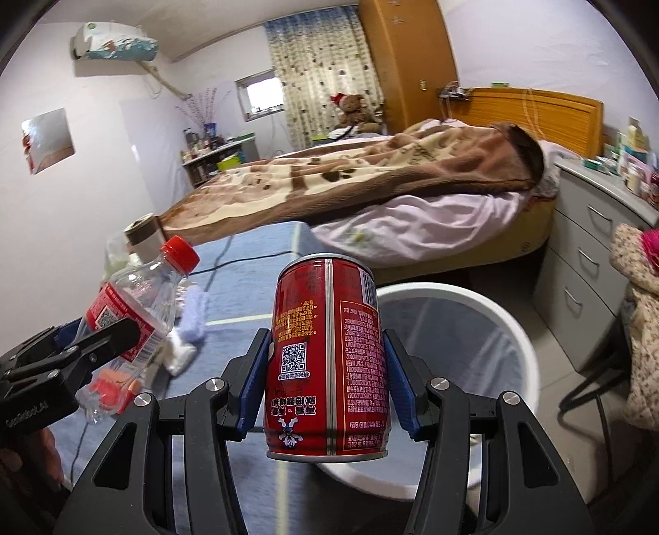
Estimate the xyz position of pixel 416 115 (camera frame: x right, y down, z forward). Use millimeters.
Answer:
(740, -1255, 1636)

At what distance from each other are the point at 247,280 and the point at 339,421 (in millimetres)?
359

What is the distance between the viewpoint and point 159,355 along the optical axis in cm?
26.9

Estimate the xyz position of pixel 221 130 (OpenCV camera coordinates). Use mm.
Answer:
(-1155, -1621, 2391)

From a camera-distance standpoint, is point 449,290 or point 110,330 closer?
point 110,330

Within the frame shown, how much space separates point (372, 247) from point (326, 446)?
572 millimetres

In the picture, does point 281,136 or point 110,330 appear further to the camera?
point 281,136

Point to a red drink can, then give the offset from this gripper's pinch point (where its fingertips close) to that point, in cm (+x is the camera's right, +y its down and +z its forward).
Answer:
[328, 358], offset (0.1, -0.8, -4.7)

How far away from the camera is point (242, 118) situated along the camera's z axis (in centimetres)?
234.8

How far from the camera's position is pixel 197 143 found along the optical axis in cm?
227.9

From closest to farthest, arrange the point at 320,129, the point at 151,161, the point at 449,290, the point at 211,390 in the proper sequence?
the point at 211,390 → the point at 449,290 → the point at 151,161 → the point at 320,129

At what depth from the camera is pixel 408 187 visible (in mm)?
635

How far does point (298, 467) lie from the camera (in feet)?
0.55

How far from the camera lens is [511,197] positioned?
55.2 cm

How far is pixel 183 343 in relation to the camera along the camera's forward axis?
0.29 m

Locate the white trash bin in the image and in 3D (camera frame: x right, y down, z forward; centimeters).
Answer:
(511, 329), at (19.6, 5.9, 20.6)

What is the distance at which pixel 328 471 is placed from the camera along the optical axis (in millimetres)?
151

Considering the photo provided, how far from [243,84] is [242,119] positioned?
43.5 centimetres

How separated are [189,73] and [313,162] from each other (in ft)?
7.75
